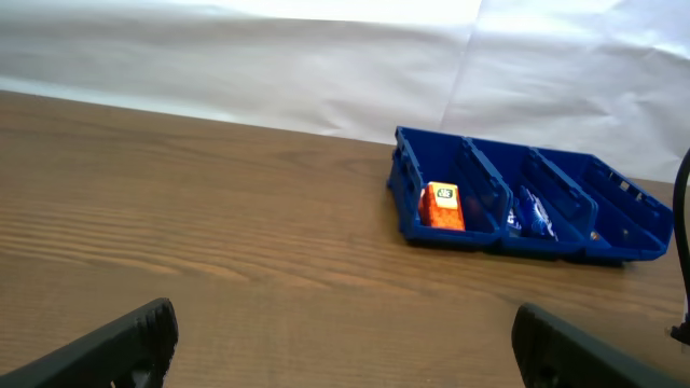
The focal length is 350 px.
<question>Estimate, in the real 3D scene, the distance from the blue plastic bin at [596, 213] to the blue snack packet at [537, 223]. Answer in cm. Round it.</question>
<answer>6 centimetres</answer>
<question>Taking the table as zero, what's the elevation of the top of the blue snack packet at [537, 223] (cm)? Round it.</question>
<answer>5 centimetres</answer>
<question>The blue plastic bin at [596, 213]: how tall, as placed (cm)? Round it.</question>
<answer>8 centimetres</answer>
